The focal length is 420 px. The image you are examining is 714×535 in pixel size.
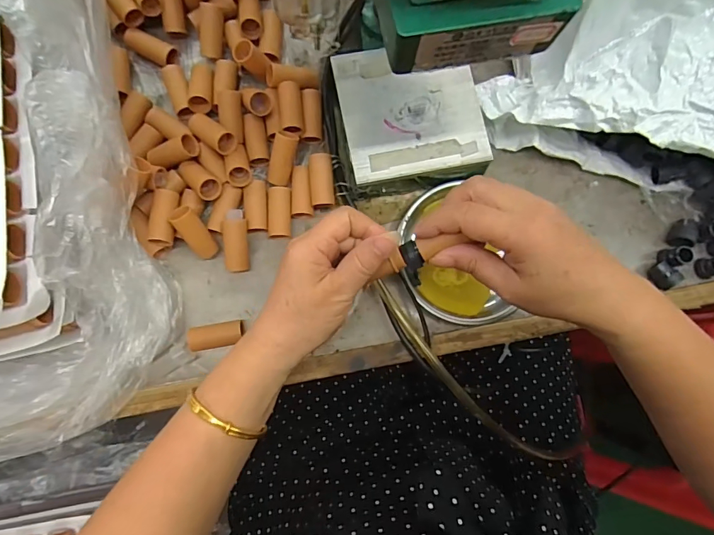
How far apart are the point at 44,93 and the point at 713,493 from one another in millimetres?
505

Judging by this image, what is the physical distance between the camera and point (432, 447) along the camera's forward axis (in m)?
0.407

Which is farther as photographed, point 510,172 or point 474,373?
point 474,373

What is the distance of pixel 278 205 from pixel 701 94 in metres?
0.361

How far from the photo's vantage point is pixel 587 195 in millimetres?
417

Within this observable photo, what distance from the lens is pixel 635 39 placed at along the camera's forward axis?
35.7 cm

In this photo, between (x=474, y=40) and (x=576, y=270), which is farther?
(x=576, y=270)

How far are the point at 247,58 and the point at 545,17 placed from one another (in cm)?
26.4

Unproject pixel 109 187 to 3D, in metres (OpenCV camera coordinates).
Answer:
(-0.180, -0.058, 0.312)

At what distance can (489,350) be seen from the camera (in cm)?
48.5

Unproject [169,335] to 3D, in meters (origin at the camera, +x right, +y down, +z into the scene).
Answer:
(-0.162, 0.060, 0.369)

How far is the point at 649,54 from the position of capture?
352 mm

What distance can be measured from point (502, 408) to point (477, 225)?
0.283 metres

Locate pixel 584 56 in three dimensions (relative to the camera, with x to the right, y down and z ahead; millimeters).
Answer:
(201, -186, 370)

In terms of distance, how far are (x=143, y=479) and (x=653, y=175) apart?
0.497 m

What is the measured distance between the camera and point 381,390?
494mm

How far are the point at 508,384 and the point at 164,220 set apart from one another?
15.26 inches

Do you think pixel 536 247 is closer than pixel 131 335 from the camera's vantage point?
Yes

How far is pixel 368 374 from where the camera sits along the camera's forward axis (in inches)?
19.56

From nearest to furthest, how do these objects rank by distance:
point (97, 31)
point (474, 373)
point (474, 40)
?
point (474, 40)
point (97, 31)
point (474, 373)

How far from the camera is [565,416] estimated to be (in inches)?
18.18

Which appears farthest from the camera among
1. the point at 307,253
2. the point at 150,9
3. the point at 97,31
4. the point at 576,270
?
the point at 150,9

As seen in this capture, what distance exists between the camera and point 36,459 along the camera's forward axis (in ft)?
1.840
